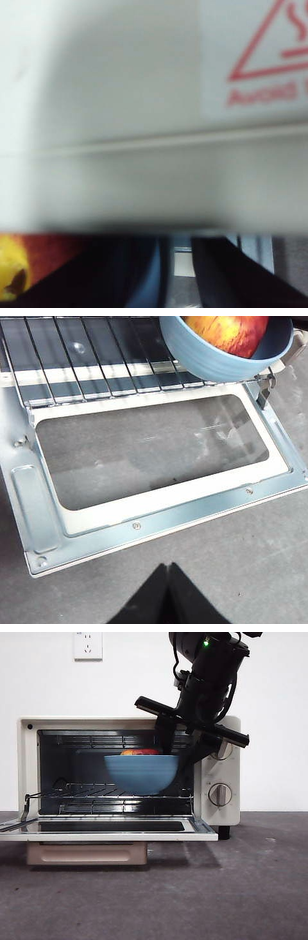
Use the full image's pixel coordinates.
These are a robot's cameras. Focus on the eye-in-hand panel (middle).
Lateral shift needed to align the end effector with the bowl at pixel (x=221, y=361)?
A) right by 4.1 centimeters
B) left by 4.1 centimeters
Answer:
A
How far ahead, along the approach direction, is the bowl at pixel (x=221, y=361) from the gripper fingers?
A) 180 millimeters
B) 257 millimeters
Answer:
A
